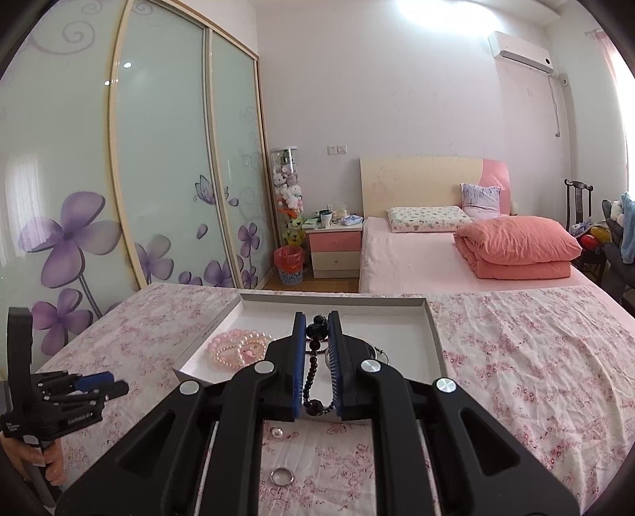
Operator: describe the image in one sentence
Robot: A black gripper holds a black beaded bracelet over a white tray with pink and white beaded jewelry on a floral-covered surface, with a pink bed, nightstand and wardrobe behind.
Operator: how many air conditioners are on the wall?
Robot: one
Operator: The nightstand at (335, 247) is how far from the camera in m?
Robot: I'd estimate 2.04 meters.
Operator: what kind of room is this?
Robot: a bedroom
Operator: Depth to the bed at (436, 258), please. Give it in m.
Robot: Depth: 1.27 meters.
